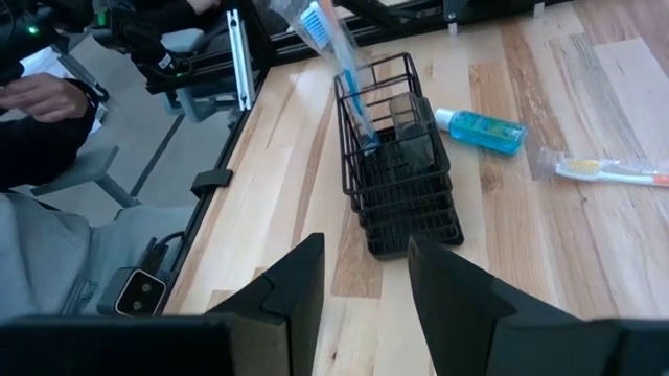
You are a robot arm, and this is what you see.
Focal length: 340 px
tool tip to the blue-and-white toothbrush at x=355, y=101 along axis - 22.6 centimetres
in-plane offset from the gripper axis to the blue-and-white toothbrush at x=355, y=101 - right: 0.8 centimetres, up: 2.2 centimetres
